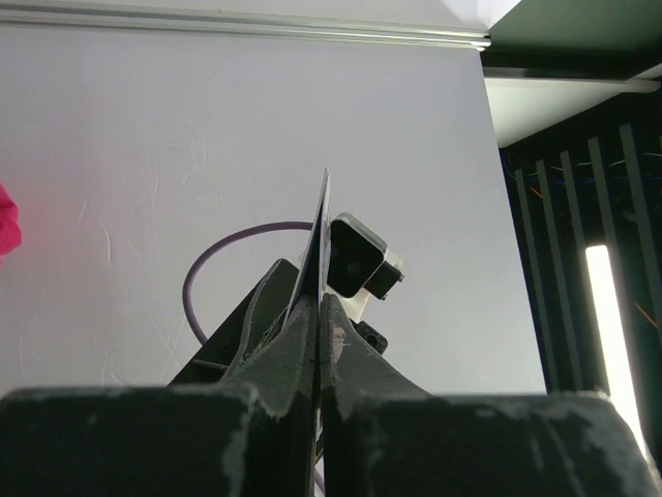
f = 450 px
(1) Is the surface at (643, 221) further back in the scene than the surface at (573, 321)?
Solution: nope
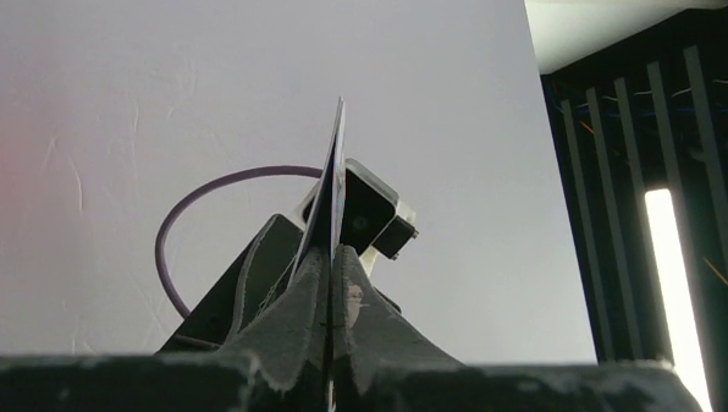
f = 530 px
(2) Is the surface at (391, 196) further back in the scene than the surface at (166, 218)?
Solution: nope
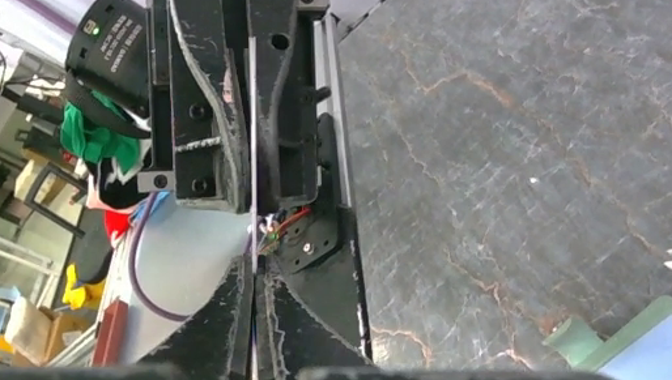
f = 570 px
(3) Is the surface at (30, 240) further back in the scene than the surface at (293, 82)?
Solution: yep
